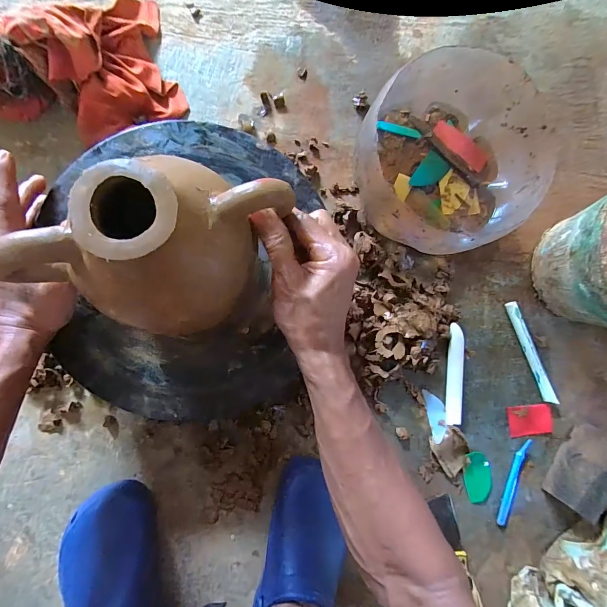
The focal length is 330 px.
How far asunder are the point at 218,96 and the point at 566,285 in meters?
0.56

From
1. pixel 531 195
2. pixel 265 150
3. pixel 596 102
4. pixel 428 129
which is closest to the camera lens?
pixel 265 150

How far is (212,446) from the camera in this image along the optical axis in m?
0.45

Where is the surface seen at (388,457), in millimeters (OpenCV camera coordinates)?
(74, 135, 293)

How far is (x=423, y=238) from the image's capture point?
41.0 cm

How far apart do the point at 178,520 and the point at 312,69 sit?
67.3 centimetres

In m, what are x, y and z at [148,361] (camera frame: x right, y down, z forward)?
(-0.171, 0.064, 0.368)

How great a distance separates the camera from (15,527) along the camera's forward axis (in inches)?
16.53

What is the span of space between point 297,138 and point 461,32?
13.36 inches

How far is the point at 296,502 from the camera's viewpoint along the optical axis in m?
0.43

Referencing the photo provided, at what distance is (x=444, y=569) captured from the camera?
273mm

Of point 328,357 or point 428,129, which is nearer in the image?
point 328,357

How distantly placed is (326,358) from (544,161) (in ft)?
1.33

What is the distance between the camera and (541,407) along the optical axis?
0.52m

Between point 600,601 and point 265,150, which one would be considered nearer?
point 265,150

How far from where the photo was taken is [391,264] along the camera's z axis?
19.25 inches

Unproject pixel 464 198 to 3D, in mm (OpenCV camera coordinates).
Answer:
(242, -158, 502)

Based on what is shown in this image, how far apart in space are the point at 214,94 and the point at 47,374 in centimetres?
44.1

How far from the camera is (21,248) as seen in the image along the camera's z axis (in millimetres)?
203

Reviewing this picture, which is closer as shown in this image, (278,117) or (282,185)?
(282,185)

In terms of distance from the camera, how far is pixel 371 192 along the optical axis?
0.41m

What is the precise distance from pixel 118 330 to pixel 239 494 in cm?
27.4

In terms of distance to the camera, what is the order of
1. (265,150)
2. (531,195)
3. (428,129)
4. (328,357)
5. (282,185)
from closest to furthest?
(282,185) → (328,357) → (265,150) → (531,195) → (428,129)
